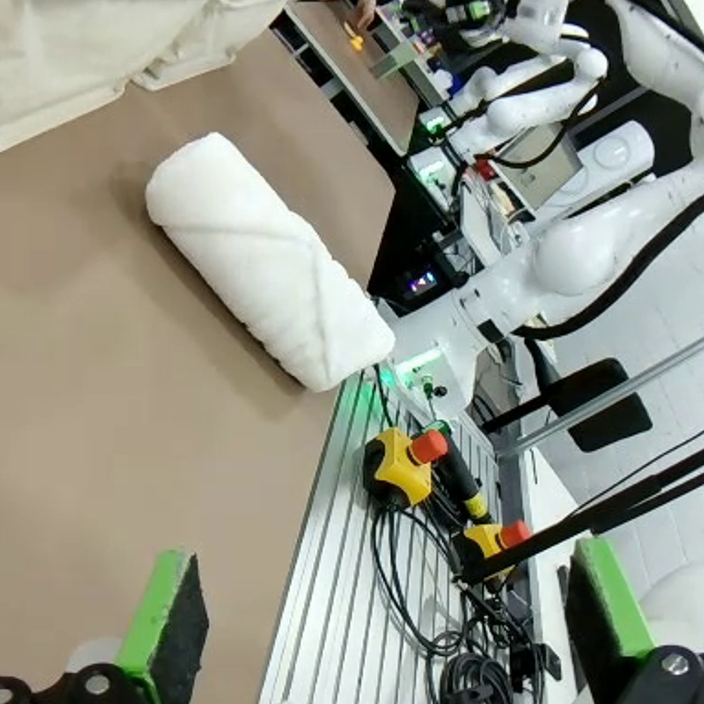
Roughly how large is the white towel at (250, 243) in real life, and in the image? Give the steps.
Real span ≈ 20.9 cm
Opposite edges: (173, 154), (358, 370)
Span in pixels = √((358 - 173)² + (370 - 154)²) = 284 px
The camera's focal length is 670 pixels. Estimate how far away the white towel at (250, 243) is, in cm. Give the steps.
Depth = focal length · real span / span in pixels = 670 · 20.9 / 284 = 49.3 cm
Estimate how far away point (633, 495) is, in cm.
71.7
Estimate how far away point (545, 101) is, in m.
1.890
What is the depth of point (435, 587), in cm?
83.6
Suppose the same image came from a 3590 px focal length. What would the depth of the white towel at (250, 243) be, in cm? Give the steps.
Depth = focal length · real span / span in pixels = 3590 · 20.9 / 284 = 264.2 cm
